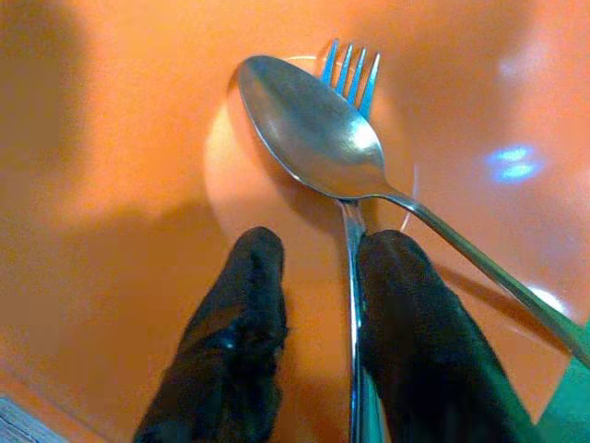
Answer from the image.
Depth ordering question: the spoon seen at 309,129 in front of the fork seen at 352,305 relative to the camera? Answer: No.
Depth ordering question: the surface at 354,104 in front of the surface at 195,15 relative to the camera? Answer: No.
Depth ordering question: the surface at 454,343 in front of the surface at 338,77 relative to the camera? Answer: Yes.
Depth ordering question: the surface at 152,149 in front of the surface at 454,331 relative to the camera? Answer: No.
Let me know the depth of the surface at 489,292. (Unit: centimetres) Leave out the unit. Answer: 12.4
